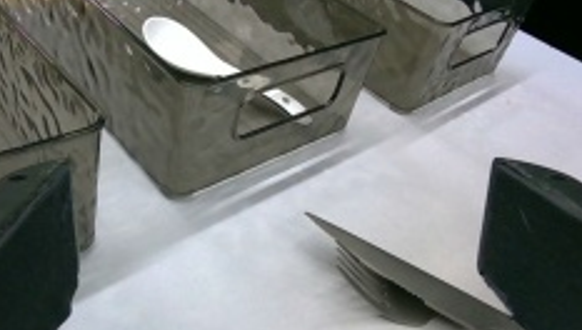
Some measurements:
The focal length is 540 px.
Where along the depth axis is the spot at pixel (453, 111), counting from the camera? 43.7 cm
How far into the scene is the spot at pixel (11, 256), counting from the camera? 7.0 cm
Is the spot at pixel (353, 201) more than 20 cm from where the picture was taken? yes
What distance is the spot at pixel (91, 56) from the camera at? 30.3 cm
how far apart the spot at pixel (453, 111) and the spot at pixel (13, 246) 40.5 cm
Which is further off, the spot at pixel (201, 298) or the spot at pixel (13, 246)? the spot at pixel (201, 298)
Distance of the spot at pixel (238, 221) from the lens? 29.3 cm
